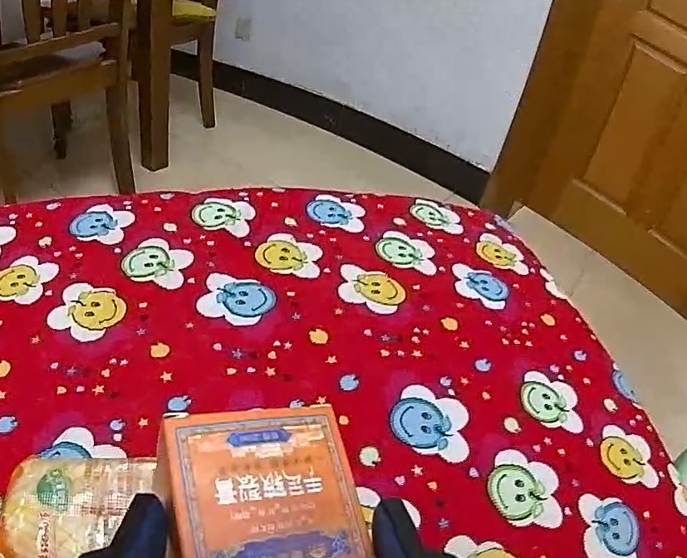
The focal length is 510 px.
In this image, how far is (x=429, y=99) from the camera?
1634mm

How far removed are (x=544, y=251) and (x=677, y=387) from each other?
59.6cm

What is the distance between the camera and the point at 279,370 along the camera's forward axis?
21.4cm

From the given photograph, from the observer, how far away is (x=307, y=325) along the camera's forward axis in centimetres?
24.1

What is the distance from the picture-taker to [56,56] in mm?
982

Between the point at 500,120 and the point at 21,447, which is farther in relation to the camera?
the point at 500,120

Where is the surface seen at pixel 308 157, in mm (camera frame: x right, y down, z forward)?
(-109, -414, 1698)

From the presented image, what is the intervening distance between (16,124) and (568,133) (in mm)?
1947

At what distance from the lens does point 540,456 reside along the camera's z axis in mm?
208

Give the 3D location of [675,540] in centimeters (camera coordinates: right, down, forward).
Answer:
(16.6, 11.2, 18.4)

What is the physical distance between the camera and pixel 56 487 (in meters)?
0.130

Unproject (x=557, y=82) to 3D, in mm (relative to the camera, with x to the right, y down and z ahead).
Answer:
(677, -637, 1426)

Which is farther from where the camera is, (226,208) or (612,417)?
(226,208)

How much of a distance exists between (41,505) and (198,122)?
1.839 metres

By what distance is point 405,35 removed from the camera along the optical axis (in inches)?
61.89

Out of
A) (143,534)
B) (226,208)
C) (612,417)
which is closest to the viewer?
(143,534)

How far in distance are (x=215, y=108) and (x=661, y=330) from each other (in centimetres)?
178.3

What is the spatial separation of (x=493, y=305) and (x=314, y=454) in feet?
0.660

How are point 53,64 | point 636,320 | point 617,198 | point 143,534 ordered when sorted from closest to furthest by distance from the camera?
1. point 143,534
2. point 53,64
3. point 636,320
4. point 617,198

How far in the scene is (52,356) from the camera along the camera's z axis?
0.194 meters

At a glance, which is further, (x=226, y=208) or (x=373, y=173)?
(x=373, y=173)

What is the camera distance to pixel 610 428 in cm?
23.3

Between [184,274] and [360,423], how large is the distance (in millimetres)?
119
